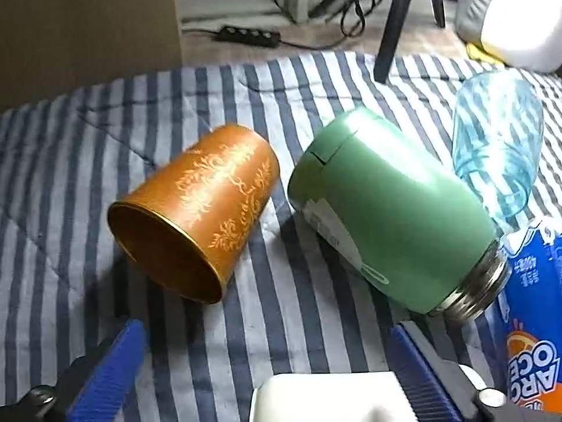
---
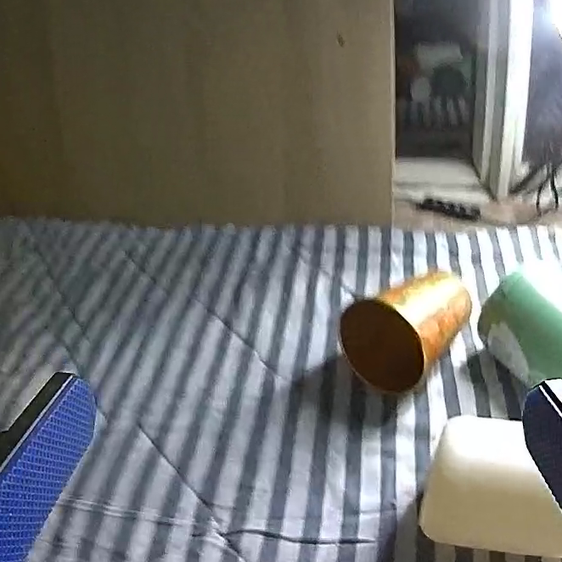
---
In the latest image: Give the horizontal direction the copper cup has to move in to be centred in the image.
left
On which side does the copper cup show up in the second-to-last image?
left
